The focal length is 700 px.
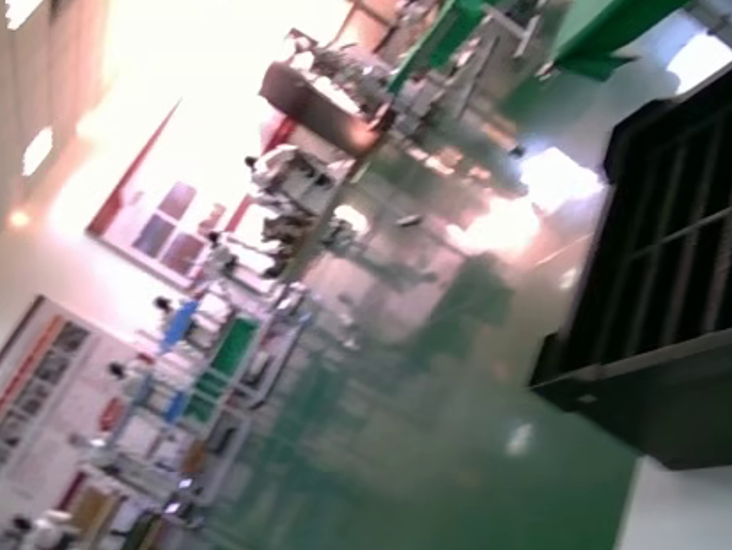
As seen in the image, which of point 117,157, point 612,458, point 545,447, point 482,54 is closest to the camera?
point 612,458

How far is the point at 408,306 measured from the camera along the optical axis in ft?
15.003

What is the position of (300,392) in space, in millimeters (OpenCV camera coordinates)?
(-558, 1000, 5825)

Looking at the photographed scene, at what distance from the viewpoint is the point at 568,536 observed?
81.16 inches

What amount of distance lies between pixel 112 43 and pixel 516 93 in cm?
477.3

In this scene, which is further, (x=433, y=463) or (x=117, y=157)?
(x=117, y=157)

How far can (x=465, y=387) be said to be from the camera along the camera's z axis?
322.2 centimetres

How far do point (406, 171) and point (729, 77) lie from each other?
619.7cm

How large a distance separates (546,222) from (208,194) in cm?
567.3

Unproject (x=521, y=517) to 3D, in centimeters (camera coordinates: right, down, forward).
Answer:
(52.0, 81.0, 231.4)

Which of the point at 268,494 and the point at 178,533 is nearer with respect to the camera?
the point at 268,494

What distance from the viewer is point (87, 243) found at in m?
7.742

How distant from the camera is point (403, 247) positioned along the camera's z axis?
18.038ft

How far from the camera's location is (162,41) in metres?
8.604

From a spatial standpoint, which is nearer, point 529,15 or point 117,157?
point 529,15

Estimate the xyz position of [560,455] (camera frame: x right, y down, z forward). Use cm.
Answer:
(64.4, 59.8, 231.9)

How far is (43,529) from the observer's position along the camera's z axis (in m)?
6.361

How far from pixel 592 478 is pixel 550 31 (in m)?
3.887

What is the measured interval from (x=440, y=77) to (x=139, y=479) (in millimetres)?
4726

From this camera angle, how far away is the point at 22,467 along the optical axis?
689.1 cm

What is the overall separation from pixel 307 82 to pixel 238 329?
311.9cm

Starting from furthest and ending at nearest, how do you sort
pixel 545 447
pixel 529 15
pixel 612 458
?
1. pixel 529 15
2. pixel 545 447
3. pixel 612 458

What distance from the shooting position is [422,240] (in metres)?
5.101
